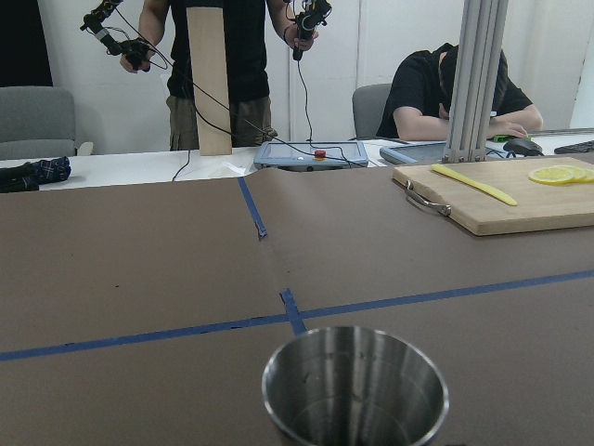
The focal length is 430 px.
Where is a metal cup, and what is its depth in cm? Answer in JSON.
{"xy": [343, 386], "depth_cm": 16.4}
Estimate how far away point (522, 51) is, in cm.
248.7
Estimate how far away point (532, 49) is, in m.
2.459
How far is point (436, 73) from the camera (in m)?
1.526
